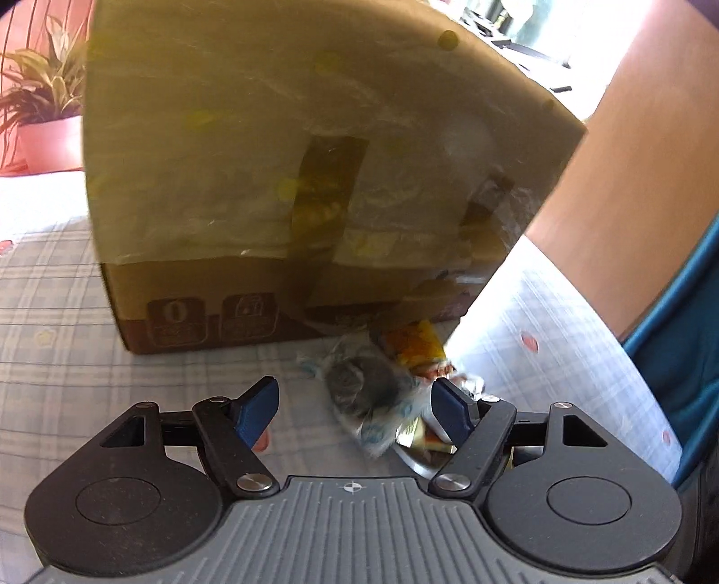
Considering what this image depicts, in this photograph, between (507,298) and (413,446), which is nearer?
(413,446)

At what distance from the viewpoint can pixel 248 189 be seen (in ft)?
0.44

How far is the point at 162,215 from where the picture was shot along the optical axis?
0.13 metres

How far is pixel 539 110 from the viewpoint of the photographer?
0.15 meters

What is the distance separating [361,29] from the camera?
0.09 metres

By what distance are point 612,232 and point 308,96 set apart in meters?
0.56

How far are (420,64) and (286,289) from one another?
13.8 centimetres

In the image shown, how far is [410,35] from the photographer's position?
100mm

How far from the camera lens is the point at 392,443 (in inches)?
7.63

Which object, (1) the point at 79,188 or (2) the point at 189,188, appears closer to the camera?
(2) the point at 189,188

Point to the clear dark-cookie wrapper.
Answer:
(364, 387)

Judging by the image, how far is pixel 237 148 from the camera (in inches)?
4.66

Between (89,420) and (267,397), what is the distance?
13.6 centimetres

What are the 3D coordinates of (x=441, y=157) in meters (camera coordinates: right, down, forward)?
(0.045, -0.075, 0.157)

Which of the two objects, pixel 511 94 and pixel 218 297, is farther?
pixel 218 297

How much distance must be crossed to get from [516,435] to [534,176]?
7.18 inches

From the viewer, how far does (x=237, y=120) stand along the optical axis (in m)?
0.11

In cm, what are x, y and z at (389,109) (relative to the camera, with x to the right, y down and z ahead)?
(1.6, -8.4, 12.7)
